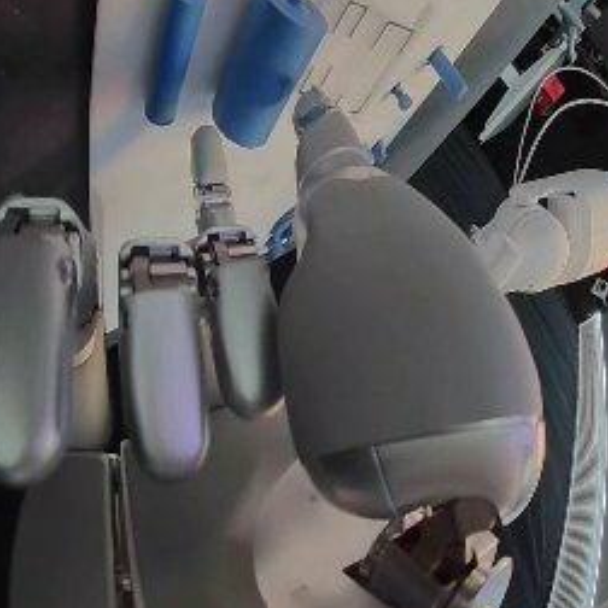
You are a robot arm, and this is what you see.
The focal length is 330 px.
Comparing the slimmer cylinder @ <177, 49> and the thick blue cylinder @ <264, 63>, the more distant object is the thick blue cylinder.
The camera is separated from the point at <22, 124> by 0.087 m.
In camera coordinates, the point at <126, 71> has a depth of 0.100 m.
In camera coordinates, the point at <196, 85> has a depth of 0.131 m.
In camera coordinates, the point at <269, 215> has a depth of 0.336 m.
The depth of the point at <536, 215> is 0.318 m.
